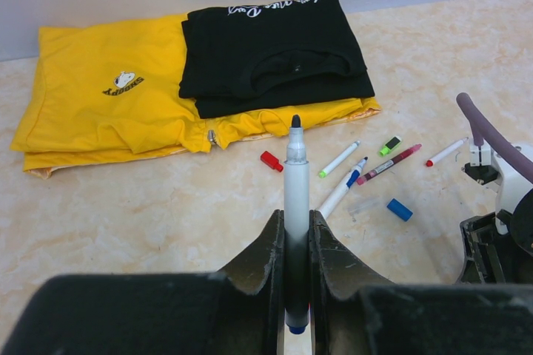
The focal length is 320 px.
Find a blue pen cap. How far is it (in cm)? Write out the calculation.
Pixel: (396, 207)
Endpoints: (390, 202), (409, 217)
Size in pixels = sqrt((409 - 390)**2 + (217 - 202)**2) = 24 px
Actual size ~ 3.0 cm
Distance = focal length * actual size / size in pixels = 320 * 3.0 / 24 = 40.0 cm
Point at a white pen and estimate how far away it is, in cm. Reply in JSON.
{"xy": [352, 147], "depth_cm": 45.1}
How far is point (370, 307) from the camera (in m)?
0.04
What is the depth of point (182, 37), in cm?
50.5
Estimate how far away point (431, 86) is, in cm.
52.3
